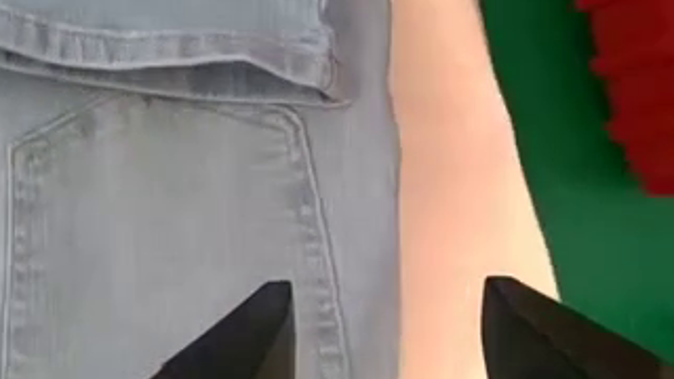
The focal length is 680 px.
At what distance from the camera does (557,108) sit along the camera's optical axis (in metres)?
0.35

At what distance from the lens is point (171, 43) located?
261mm

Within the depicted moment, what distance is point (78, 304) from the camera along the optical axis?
27.8 centimetres

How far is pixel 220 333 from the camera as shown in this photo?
0.08 meters

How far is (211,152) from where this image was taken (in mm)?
285

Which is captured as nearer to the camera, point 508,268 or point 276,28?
point 276,28

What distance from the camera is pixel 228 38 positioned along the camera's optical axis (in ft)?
0.85

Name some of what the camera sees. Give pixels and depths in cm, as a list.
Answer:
- white tote (456, 312): 33.5 cm

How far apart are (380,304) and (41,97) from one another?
0.539 ft

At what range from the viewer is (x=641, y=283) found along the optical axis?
360 mm

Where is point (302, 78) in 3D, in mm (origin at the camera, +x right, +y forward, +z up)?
(-13, 261, 42)

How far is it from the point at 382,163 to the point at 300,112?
0.129 ft

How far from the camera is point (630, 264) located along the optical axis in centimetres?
35.8

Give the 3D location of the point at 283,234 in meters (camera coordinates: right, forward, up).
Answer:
(-0.022, 0.282, -0.019)

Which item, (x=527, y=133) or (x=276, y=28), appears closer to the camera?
(x=276, y=28)

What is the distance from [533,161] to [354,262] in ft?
0.40

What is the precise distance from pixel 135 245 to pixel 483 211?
166 millimetres
